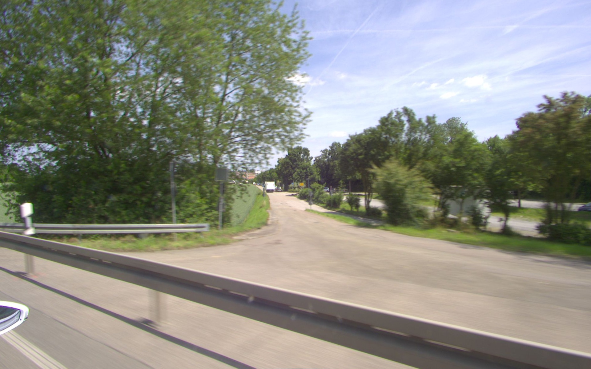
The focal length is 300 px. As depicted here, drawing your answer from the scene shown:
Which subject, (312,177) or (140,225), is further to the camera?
(312,177)

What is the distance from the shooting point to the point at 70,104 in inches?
379

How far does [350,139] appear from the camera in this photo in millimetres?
34045

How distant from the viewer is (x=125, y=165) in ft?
45.5

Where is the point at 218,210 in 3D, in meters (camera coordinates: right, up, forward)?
(-3.64, -0.91, 14.24)

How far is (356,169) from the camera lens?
3400 centimetres

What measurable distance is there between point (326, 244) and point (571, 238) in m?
18.0

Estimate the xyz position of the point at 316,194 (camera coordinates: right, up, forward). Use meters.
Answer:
(3.68, -0.78, 54.41)

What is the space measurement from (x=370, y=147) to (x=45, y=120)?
88.8 ft

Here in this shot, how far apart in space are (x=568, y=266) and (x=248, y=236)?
11424mm

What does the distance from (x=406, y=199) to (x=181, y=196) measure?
1155cm

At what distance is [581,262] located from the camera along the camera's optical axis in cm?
946

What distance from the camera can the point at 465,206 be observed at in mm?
26256

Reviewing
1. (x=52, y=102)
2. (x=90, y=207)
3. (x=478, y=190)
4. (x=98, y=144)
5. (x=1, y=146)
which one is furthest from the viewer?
(x=478, y=190)

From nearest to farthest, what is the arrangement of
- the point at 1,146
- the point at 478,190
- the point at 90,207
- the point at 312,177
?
the point at 90,207 < the point at 1,146 < the point at 478,190 < the point at 312,177

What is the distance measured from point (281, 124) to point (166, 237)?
8394 mm

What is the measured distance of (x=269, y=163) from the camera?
19757mm

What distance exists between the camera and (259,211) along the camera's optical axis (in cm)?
4091

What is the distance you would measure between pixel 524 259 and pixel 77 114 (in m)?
15.3

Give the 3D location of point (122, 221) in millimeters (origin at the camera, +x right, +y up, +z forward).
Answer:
(-7010, -1229, 12256)

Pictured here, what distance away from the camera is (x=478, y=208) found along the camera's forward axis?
26.1m

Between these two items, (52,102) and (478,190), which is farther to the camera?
(478,190)
